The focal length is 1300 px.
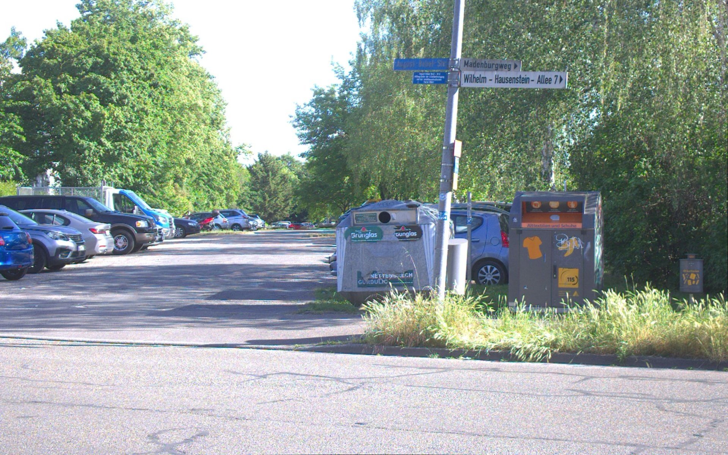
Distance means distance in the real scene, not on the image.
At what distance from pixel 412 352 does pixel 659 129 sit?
30.3 feet

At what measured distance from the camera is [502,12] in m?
27.9

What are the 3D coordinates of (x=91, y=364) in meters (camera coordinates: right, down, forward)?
(-2.88, 1.50, 13.87)

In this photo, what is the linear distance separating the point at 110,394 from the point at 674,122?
35.5 ft

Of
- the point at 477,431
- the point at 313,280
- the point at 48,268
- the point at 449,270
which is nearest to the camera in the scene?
the point at 477,431

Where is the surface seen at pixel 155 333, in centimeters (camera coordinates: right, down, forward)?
(-281, 149, 1768)

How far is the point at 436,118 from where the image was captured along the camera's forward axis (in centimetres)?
5548

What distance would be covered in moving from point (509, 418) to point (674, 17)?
10296 mm

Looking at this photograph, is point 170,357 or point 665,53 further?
point 665,53

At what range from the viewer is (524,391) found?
11959 mm

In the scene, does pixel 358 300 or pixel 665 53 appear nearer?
pixel 665 53

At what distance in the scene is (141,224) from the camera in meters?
40.1

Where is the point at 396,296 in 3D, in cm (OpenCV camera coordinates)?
(51, 108, 1921)

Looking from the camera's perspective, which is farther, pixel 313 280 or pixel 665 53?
pixel 313 280

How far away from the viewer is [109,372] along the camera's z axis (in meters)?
13.1

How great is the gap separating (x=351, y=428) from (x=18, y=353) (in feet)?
22.7

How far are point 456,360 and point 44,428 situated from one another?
6.47 metres

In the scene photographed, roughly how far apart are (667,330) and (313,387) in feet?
15.0

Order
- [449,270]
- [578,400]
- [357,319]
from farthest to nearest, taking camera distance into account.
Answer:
[357,319] → [449,270] → [578,400]

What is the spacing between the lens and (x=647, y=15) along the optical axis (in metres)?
19.6

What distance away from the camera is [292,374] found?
42.8ft

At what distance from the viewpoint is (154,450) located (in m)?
8.53

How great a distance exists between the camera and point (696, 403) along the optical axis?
1123 cm
